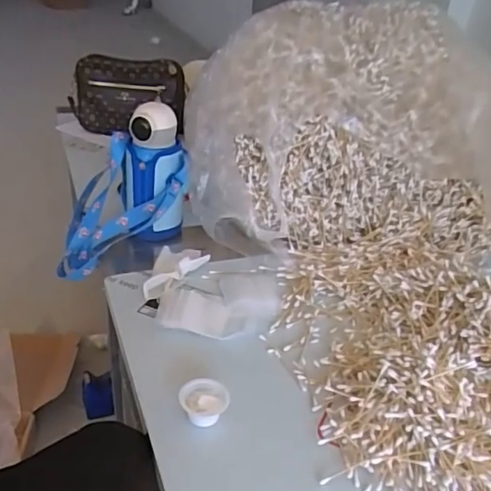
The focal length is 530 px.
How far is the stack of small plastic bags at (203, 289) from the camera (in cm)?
76.2
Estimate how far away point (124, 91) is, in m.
1.201
